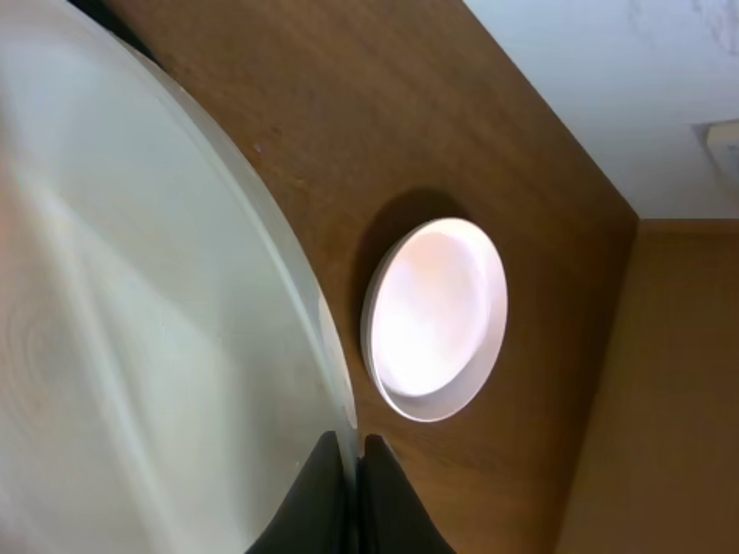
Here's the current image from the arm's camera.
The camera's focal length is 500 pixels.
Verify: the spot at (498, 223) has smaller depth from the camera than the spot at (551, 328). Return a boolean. true
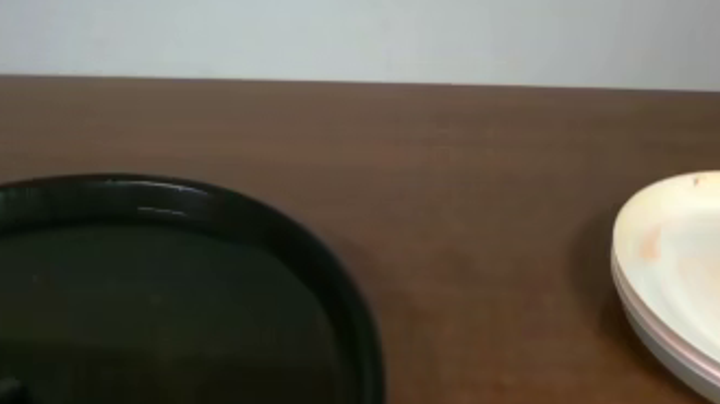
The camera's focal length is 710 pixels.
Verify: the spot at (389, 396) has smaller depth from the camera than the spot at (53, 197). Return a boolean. true
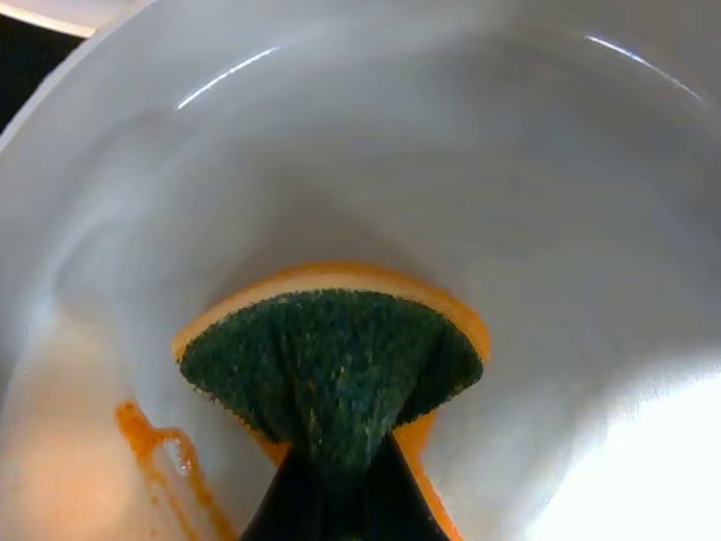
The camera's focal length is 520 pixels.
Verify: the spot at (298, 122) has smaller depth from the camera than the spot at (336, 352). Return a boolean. false
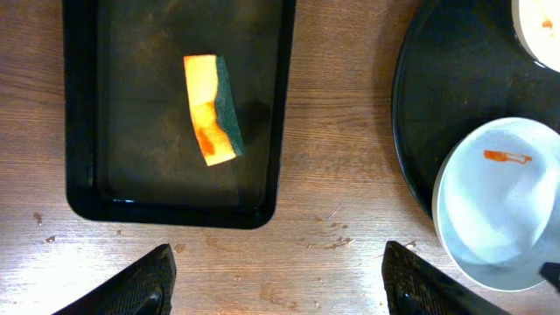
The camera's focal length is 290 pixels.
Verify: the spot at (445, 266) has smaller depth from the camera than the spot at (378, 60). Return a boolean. false
